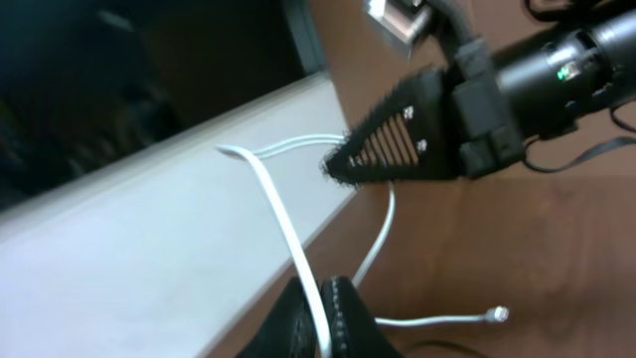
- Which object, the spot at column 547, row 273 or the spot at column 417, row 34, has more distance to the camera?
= spot at column 547, row 273
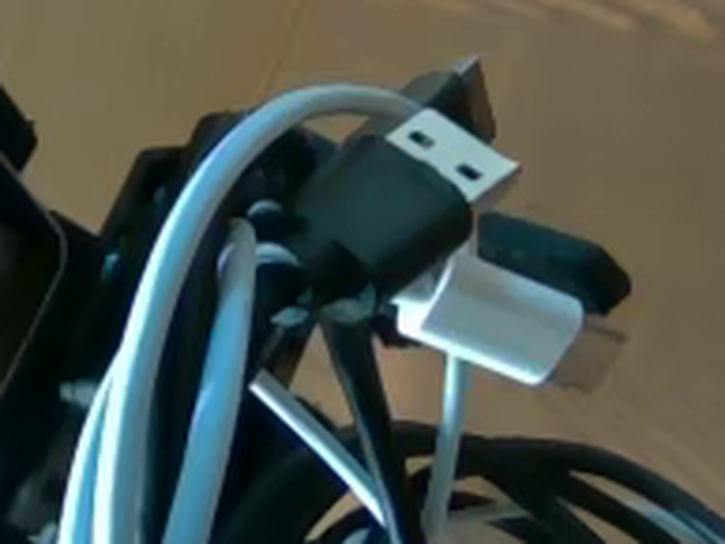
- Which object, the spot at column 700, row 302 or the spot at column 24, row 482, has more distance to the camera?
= spot at column 700, row 302
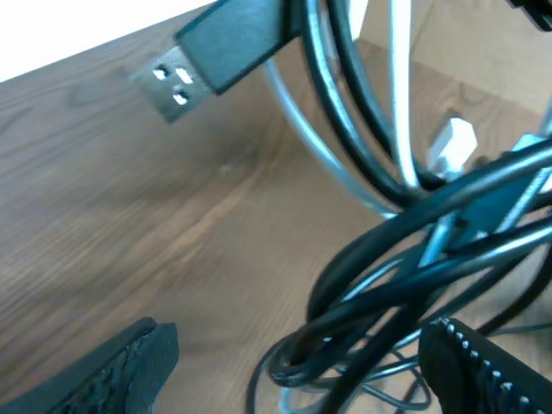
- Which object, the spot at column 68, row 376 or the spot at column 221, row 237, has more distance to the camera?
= spot at column 221, row 237
